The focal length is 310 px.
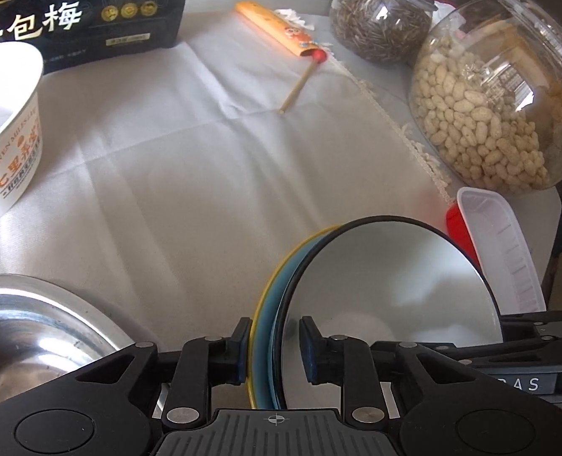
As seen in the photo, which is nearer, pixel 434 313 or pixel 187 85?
pixel 434 313

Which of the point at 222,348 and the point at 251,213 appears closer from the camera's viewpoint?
the point at 222,348

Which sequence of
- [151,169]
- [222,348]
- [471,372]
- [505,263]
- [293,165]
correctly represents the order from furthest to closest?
1. [505,263]
2. [293,165]
3. [151,169]
4. [222,348]
5. [471,372]

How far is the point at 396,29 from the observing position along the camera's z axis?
0.378 meters

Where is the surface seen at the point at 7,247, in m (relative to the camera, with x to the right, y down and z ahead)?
(-0.189, 0.010, 0.156)

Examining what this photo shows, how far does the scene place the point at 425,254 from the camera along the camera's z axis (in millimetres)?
177

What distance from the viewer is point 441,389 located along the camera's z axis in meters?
0.063

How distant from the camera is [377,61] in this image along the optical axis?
0.434 meters

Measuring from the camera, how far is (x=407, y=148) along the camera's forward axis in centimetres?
35.0

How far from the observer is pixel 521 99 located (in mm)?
267

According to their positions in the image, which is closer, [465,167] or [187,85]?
[187,85]

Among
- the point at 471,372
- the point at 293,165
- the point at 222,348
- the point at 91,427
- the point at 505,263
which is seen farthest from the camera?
the point at 505,263

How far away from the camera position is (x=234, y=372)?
9.3cm

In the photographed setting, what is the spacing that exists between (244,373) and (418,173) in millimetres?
314

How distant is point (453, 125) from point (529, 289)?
0.713 ft

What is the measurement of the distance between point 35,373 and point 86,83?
26.1cm

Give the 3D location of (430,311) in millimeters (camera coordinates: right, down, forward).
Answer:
(96, 52, 180)

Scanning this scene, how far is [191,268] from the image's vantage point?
20.0cm

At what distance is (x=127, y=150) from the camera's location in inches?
8.84

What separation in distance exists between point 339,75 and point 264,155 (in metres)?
0.197

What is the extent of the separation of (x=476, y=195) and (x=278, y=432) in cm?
35.1

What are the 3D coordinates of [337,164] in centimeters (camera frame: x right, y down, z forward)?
(5.4, -6.1, 29.3)

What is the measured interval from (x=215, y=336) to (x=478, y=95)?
351 mm
